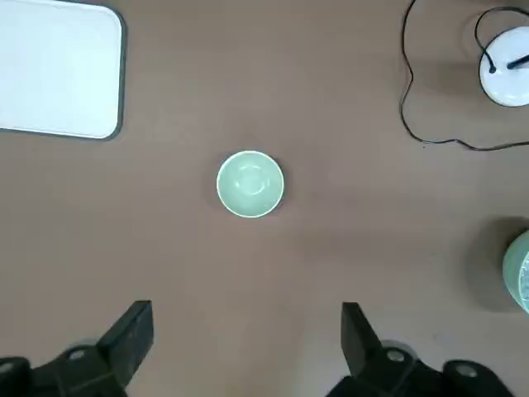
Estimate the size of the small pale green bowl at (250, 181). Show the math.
Actual size ≈ 12.3 cm
Edge pixels: (250, 150), (250, 217)
Size in the image = 217 - 150 = 67 px
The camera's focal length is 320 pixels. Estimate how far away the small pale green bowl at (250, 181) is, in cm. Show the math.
Distance from the camera = focal length · actual size / size in the image = 320 · 12.3 / 67 = 58.7 cm
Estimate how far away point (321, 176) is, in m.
0.629
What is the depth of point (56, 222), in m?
0.646
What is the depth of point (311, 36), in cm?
59.4
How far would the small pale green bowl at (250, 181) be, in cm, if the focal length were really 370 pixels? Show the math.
Distance from the camera = focal length · actual size / size in the image = 370 · 12.3 / 67 = 67.9 cm
